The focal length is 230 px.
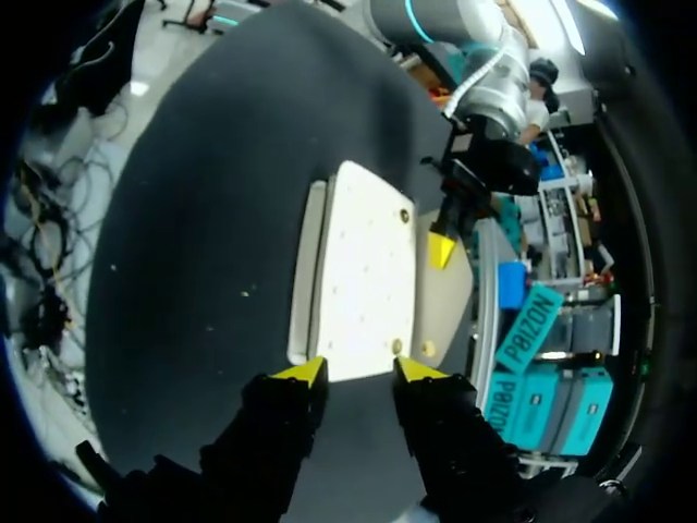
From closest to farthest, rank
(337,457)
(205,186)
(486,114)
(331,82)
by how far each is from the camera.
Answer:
(205,186)
(486,114)
(337,457)
(331,82)

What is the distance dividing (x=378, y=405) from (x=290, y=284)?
0.219 metres

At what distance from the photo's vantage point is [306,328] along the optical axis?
0.674 ft

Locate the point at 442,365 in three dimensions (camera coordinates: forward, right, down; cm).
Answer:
(43.1, 17.2, 19.6)

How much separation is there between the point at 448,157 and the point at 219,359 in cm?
30.9

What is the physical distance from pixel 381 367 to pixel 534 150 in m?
3.439

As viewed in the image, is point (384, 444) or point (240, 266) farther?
point (384, 444)

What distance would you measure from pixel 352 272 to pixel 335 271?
0.018 metres

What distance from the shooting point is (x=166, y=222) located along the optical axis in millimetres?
138

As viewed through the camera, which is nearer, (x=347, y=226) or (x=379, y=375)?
(x=347, y=226)

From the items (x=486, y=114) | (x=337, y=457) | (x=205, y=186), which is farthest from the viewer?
(x=337, y=457)

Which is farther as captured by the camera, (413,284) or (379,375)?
(379,375)

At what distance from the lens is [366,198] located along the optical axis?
0.219m

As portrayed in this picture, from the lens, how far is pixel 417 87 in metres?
0.487

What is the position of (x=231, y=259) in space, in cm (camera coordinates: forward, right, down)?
(18.1, -11.3, -1.0)

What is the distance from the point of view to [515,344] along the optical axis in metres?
0.723

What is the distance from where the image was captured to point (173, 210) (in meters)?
0.143

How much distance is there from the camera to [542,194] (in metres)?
2.013

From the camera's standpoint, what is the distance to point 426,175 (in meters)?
0.431

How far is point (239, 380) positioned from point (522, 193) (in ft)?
1.101

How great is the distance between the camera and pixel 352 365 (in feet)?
0.640

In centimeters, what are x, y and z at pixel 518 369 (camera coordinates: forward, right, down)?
(68.9, 62.2, 38.7)

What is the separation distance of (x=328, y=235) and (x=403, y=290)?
107 millimetres
